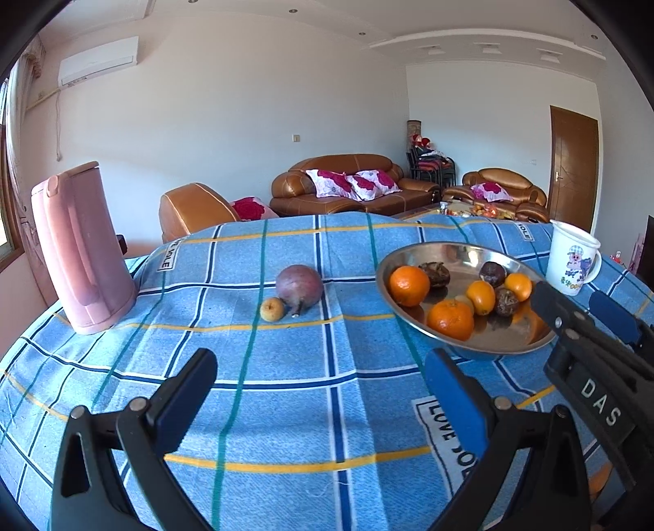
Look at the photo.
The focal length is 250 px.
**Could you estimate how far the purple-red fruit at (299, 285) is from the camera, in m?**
0.263 m.

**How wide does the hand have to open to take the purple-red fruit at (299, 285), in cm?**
5.0 cm.

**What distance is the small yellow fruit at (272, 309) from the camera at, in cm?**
25.9 cm.

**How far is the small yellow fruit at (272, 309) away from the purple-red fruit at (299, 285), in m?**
0.039 m.

